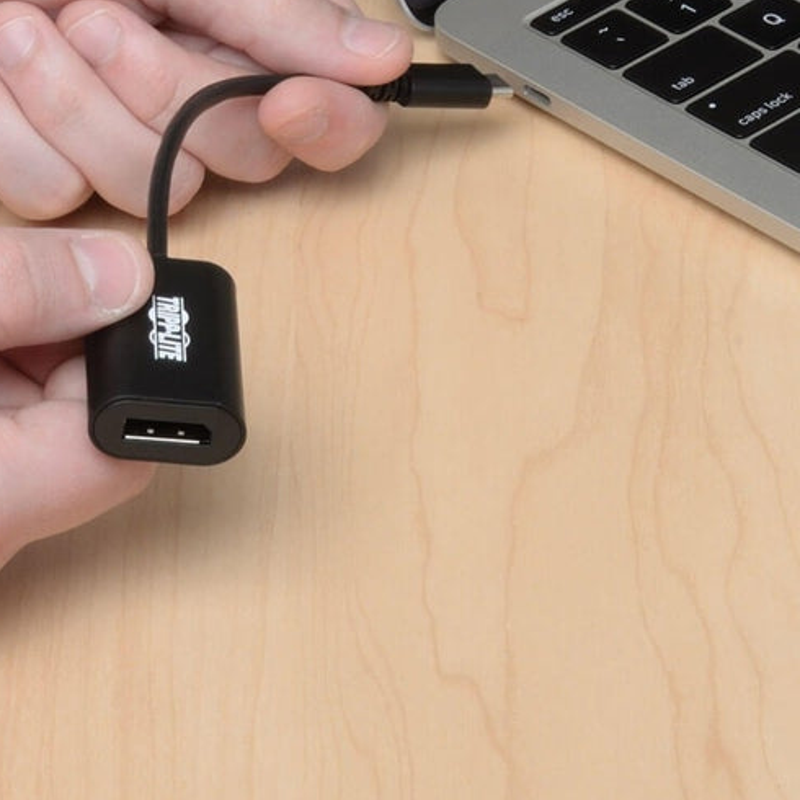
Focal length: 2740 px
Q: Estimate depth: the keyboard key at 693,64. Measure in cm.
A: Approximately 45.5 centimeters.
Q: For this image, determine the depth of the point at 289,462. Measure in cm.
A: Approximately 42.3 centimeters.
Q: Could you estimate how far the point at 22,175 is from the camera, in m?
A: Approximately 0.453 meters.
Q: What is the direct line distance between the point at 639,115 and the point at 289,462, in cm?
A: Approximately 8.7 centimeters.
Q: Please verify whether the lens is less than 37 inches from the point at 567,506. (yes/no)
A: Yes.
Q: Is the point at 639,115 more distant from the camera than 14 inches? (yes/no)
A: Yes.
